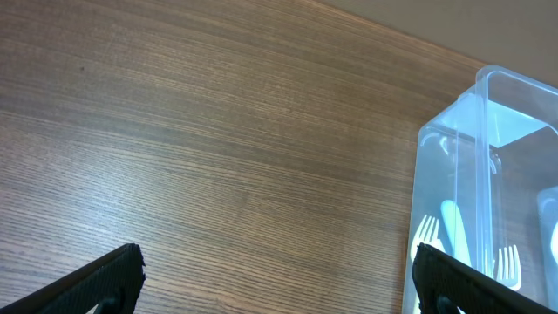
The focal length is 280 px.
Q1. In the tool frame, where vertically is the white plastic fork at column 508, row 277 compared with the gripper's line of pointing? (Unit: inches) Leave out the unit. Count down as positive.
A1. +6.5

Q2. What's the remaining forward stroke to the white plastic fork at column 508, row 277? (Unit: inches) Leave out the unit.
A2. 5.3

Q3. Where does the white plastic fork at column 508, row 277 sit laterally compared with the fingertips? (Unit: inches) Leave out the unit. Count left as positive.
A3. -9.3

